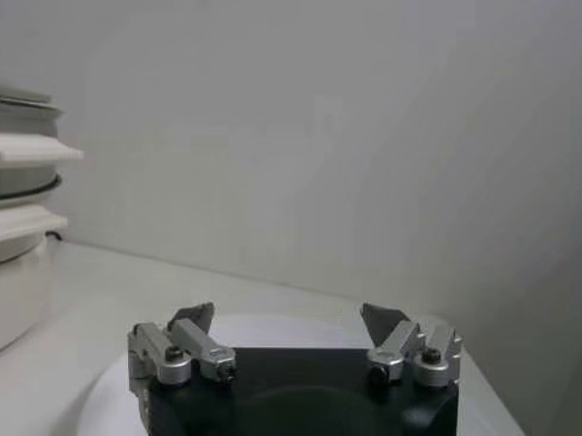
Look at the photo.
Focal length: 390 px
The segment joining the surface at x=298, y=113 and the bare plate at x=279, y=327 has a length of 31 centimetres.
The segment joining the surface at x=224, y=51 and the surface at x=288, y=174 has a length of 20 centimetres.
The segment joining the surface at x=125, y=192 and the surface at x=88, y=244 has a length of 12 centimetres.
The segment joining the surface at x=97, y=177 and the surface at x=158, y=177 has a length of 10 centimetres.
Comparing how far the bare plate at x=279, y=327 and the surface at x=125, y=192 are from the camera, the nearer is the bare plate at x=279, y=327.
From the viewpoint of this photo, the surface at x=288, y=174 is 59 centimetres away.
